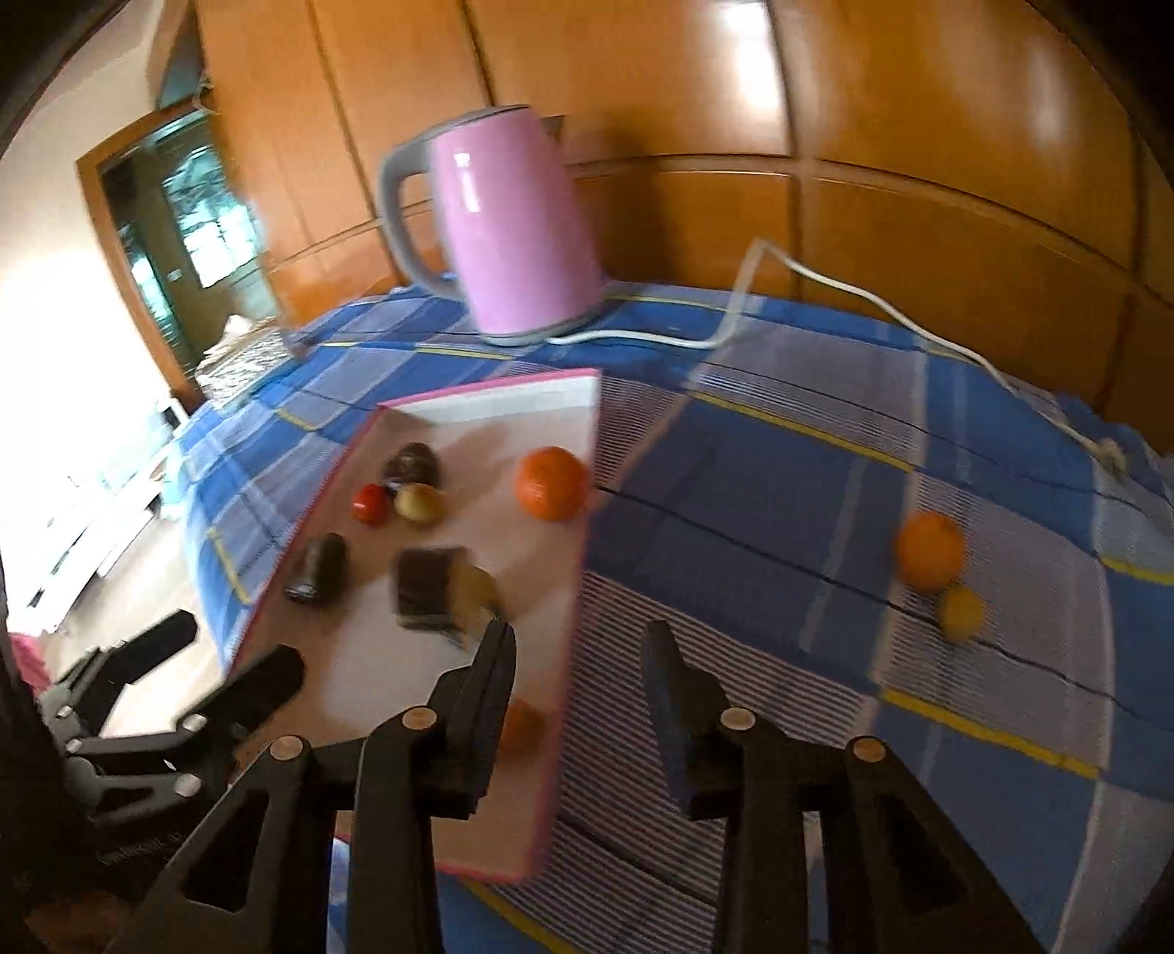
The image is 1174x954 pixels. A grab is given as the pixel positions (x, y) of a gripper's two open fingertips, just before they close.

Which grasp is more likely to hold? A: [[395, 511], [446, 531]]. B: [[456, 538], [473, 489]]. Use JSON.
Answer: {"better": "A", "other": "misses"}

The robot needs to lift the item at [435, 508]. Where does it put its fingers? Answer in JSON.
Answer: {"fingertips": [[384, 530], [470, 498]]}

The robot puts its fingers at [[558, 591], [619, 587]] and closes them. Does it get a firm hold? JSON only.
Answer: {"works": true}

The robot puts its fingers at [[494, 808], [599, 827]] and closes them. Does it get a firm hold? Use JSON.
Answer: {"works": false, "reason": "off_balance"}

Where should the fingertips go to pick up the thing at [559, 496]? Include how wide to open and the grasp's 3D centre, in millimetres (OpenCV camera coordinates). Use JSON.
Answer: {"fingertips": [[558, 611], [613, 609]], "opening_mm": 25, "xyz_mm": [3, 44, 201]}

